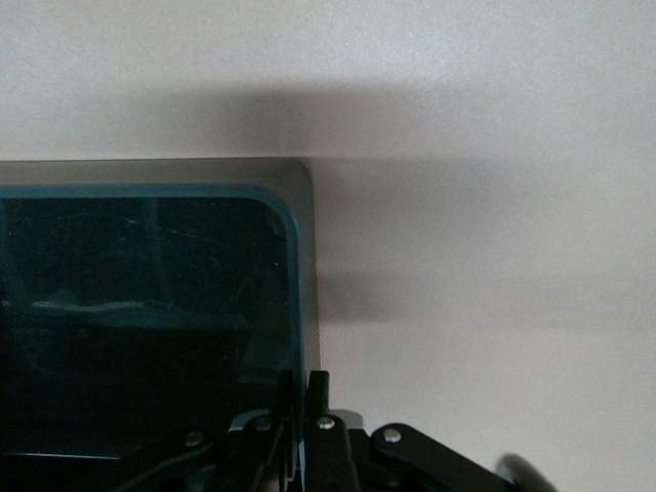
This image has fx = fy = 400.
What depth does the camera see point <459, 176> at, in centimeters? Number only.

19.7

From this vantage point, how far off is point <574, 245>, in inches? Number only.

8.1

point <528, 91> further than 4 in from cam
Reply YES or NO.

YES

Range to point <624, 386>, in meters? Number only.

0.234

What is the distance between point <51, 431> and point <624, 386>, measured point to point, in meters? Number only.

0.359

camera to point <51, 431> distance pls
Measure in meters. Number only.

0.256

